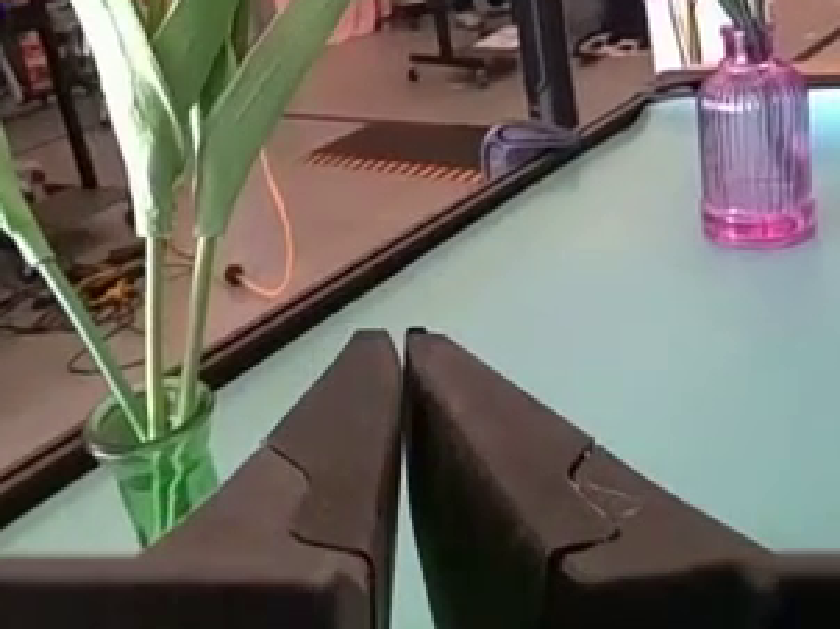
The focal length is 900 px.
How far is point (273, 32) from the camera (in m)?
0.22
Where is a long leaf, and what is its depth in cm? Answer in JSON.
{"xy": [285, 54], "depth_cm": 22.4}
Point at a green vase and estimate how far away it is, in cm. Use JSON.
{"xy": [165, 471], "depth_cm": 23.2}
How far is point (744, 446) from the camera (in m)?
0.37
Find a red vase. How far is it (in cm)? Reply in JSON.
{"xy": [760, 212], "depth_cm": 52.4}
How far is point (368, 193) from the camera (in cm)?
334.6
